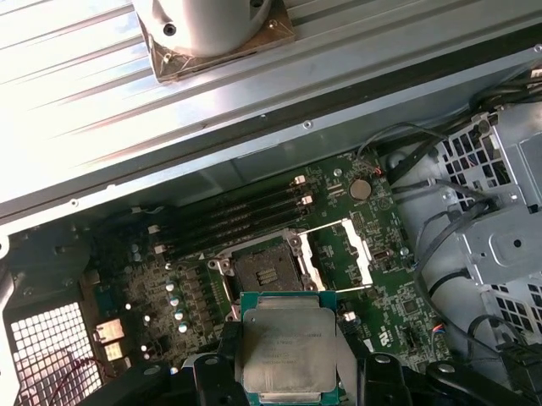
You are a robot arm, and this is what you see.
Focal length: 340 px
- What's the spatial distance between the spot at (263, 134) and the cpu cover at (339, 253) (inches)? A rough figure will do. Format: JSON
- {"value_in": 7}
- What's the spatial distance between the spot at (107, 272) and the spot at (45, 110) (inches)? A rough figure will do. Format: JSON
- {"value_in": 8}
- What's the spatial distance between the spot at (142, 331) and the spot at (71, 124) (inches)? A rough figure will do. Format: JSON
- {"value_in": 9}
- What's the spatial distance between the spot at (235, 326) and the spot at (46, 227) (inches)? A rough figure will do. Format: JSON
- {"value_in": 7}
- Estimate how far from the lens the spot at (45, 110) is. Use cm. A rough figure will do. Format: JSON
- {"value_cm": 37}
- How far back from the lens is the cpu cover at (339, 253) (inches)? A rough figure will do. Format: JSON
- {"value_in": 13}
